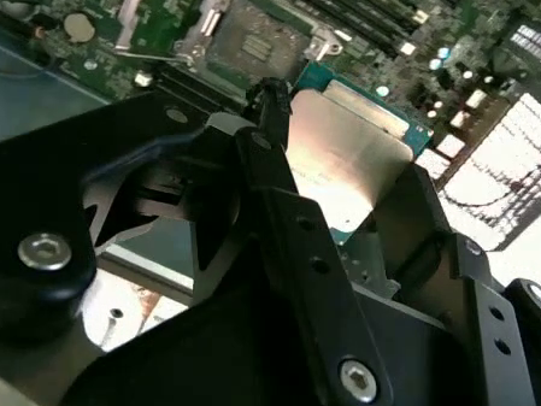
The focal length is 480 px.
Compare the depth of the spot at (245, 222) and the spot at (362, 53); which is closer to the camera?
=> the spot at (245, 222)
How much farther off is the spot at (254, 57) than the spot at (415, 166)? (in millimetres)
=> 188 mm more distance.
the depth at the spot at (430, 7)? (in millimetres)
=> 308 mm, roughly.
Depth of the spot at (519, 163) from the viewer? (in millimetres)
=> Maybe 370 mm.
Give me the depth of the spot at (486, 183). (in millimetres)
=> About 397 mm from the camera.
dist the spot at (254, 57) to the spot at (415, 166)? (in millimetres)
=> Straight line: 217 mm.
